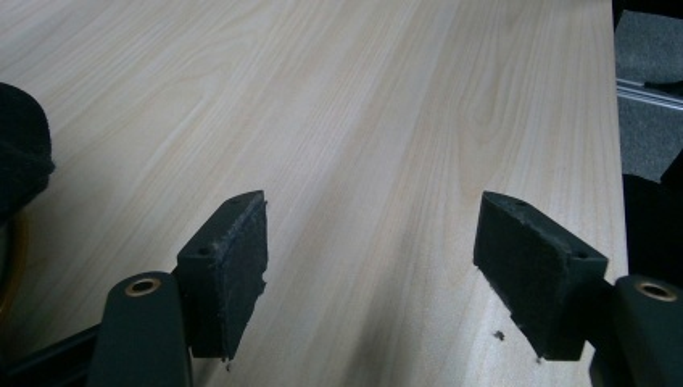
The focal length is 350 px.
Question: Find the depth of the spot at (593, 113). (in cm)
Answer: 19.9

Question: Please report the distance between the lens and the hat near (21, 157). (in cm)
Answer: 6.8

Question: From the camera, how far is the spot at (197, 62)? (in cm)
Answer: 22.8

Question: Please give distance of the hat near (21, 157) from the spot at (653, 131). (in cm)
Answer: 139.5

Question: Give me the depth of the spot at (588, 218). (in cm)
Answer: 16.3

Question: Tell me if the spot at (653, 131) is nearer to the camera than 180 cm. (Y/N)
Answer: Y

